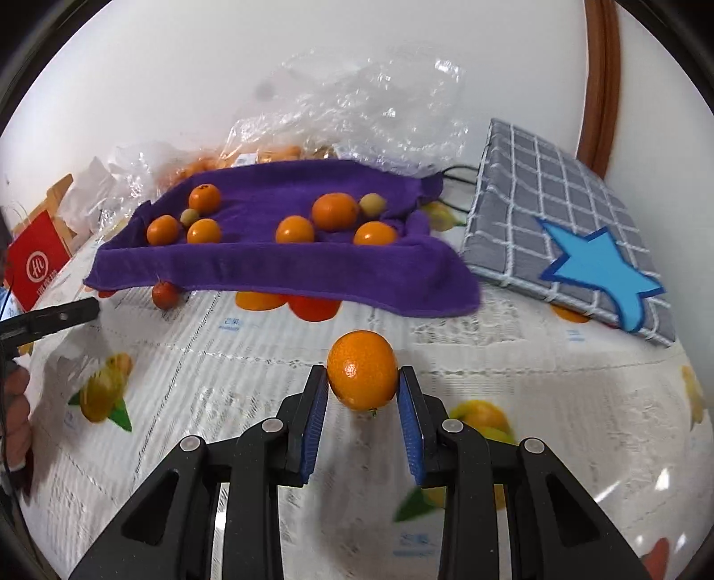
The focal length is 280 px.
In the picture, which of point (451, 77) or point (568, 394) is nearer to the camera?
point (568, 394)

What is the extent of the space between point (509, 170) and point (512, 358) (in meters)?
0.236

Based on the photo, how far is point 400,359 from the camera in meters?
0.154

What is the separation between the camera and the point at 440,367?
5.87 inches

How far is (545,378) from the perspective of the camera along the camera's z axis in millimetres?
137

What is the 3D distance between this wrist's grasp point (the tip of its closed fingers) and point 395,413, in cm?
2.4

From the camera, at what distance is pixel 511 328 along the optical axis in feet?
0.541

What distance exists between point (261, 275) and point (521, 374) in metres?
0.185

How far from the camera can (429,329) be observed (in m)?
0.169

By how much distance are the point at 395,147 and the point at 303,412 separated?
0.331m

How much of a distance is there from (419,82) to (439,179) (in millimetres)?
126

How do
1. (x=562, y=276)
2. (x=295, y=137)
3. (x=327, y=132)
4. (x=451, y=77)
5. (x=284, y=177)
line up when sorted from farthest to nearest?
1. (x=295, y=137)
2. (x=327, y=132)
3. (x=284, y=177)
4. (x=451, y=77)
5. (x=562, y=276)

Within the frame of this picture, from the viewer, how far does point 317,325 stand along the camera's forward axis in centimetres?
17.5

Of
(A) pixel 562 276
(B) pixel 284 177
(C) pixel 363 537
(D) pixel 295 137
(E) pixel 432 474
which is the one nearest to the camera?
(E) pixel 432 474

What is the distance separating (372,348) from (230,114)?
1.900 ft

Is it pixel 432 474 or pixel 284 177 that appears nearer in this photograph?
pixel 432 474

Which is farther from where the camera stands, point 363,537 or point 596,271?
point 596,271

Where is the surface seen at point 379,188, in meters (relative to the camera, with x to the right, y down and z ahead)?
(0.020, -0.132, 0.296)

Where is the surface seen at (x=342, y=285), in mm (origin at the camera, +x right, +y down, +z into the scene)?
(-13, -12, 183)

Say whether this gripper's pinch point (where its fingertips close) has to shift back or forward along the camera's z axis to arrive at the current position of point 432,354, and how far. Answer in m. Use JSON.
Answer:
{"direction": "forward", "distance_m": 0.026}

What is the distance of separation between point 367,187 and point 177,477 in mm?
319

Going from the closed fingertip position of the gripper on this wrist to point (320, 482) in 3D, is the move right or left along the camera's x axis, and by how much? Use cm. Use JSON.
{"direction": "left", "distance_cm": 2.0}

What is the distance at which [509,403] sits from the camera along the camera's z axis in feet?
0.424

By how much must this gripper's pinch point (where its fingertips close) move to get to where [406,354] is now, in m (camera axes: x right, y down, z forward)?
(0.025, -0.007, 0.027)

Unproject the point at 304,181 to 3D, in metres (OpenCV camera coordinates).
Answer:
(-0.074, -0.159, 0.326)

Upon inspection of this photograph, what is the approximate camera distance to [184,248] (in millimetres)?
181

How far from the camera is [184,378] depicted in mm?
143
